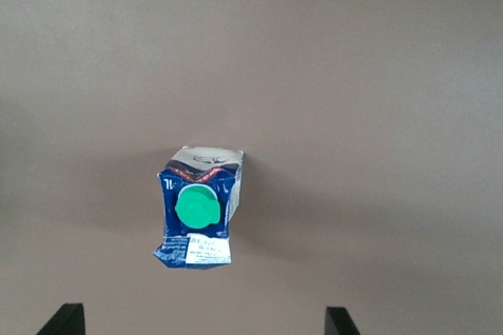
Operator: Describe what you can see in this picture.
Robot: A blue and white carton with a green cap is on a plain greyish-beige surface, with the dark tips of your gripper visible at the bottom edge.
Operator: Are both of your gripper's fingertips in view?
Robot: Yes, both are visible at the bottom edge.
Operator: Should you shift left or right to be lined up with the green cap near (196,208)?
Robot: left
